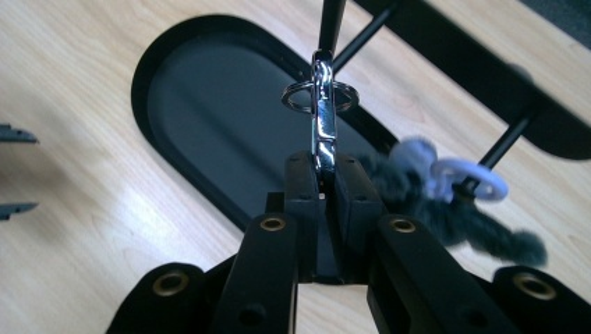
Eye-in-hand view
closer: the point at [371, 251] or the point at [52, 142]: the point at [371, 251]
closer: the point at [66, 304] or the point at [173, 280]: the point at [173, 280]
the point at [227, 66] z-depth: 308 millimeters
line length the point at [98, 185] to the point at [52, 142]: 67 millimeters
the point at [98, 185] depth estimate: 294 millimeters
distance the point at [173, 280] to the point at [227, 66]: 281 millimeters
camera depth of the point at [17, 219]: 290 millimeters
